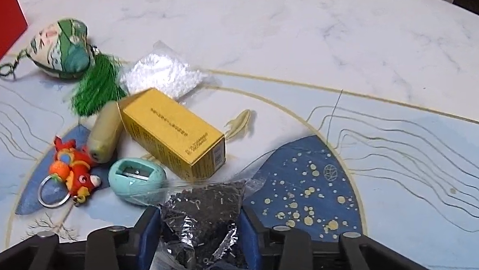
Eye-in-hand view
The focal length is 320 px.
Prompt: Compared with the olive cylinder located at (x=105, y=134), does the teal sharpener located at (x=137, y=179) have more room between it and the photo's top edge?
Response: yes

Prompt: Taking the top-left corner as the origin, which would have the maximum y pixel coordinate, the teal sharpener located at (x=137, y=179) or the olive cylinder located at (x=105, y=134)?
Response: the teal sharpener

Prompt: Splitting the image down the middle, would the right piece hold more or less of the olive cylinder located at (x=105, y=134) than the left piece?
Response: less

